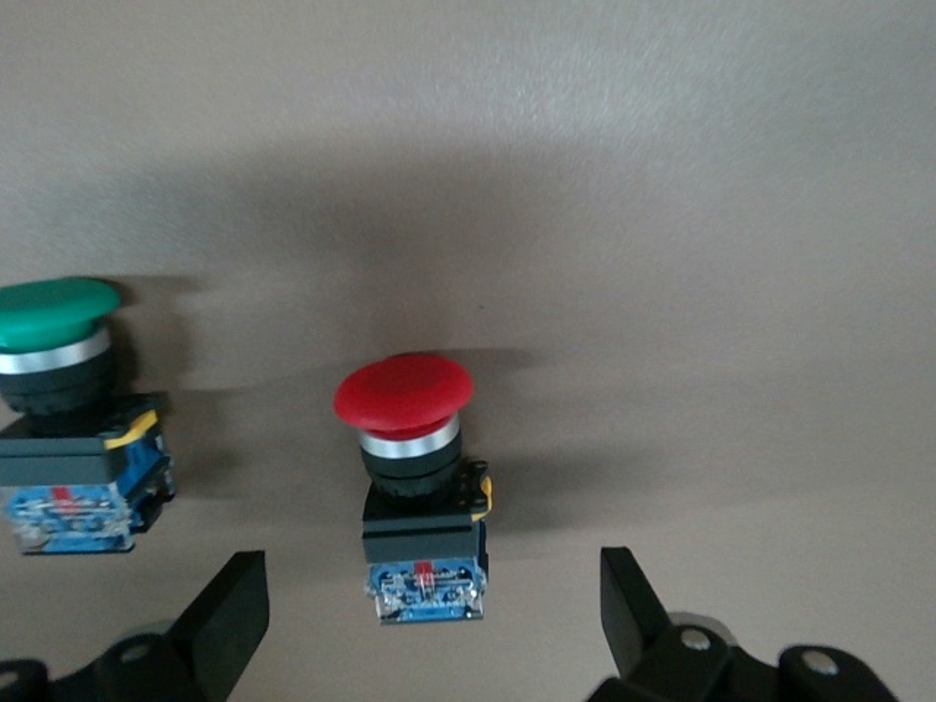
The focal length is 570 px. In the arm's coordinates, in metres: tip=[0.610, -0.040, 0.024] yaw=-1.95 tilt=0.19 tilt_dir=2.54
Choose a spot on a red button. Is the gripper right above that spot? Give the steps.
Red button: pixel (414, 490)
Where the gripper would land: (435, 553)
Gap right in the picture ≈ -0.006 m
Gap up in the picture ≈ 0.019 m
Picture right, in the arm's axes = (cos(yaw), sin(yaw)) = (cos(-1.95), sin(-1.95)) = (-0.370, -0.929)
Picture up, in the arm's axes = (-sin(yaw), cos(yaw)) = (0.929, -0.370)
Move = gap right × picture right + gap up × picture up = -0.006 × (-0.370, -0.929) + 0.019 × (0.929, -0.370) = (0.020, -0.001) m
Goal = tip + move = (0.610, -0.040) + (0.020, -0.001) = (0.630, -0.041) m
Distance to move = √(0.020² + (-0.001)²) = 0.02002 m
Lined up (within 0.02 m)? 0.02002 ≥ 0.02, so no
